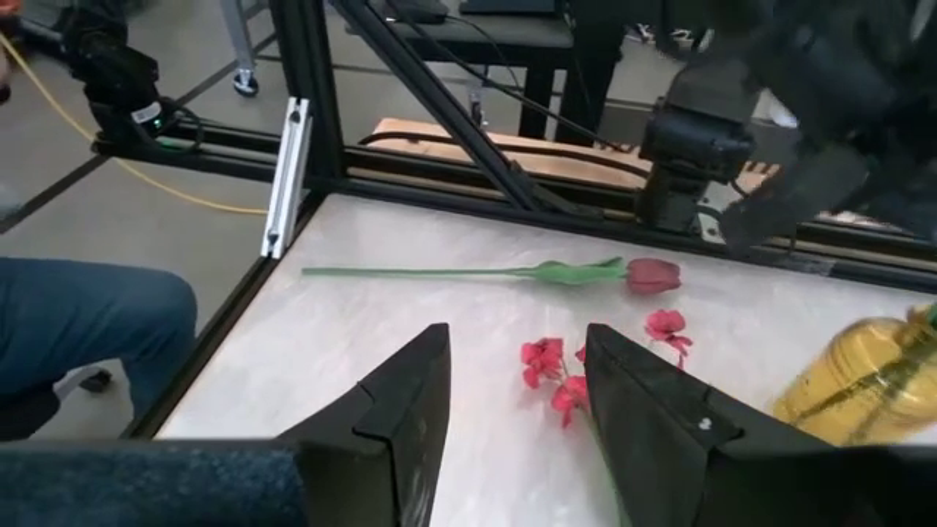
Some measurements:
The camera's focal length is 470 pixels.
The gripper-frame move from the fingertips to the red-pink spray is 5.0 centimetres right, 14.1 centimetres down and 20.3 centimetres forward.
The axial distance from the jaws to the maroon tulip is 29.4 centimetres.
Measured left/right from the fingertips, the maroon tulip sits 15.2 centimetres right.
